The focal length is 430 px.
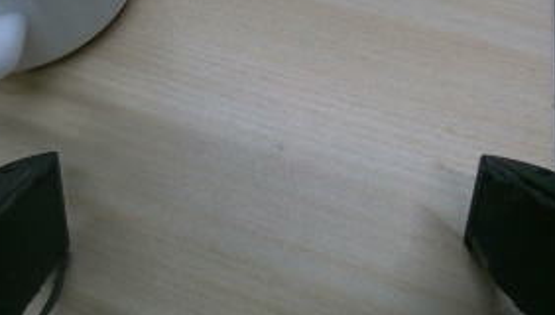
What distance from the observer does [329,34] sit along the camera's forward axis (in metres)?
0.130

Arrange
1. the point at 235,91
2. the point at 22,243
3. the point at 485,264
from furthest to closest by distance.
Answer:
the point at 235,91
the point at 485,264
the point at 22,243

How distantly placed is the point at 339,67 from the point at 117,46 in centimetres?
6.6

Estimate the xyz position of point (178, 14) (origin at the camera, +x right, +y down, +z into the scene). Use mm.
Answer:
(-31, -44, 128)

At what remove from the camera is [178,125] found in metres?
0.113

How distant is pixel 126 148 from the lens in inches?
4.27

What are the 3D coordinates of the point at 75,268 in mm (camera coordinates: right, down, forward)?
(-47, 26, 95)

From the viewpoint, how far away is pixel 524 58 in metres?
0.133

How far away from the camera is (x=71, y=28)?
0.108 metres

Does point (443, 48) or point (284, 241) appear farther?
point (443, 48)

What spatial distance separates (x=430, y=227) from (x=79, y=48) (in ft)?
0.352

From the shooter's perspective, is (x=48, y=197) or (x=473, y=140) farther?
(x=473, y=140)

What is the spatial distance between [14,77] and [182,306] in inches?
3.14

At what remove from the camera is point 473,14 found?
0.138 meters

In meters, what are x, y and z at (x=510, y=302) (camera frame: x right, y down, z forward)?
(0.051, 0.032, 0.103)

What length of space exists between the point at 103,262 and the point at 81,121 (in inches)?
1.54

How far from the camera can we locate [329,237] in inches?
4.11

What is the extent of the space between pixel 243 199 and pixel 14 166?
0.170ft

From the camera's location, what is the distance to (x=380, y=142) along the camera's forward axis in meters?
0.116

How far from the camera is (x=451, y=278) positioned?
0.339ft

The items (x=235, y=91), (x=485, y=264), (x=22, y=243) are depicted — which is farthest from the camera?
(x=235, y=91)

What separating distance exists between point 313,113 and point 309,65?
1.6cm

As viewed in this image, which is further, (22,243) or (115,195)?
(115,195)
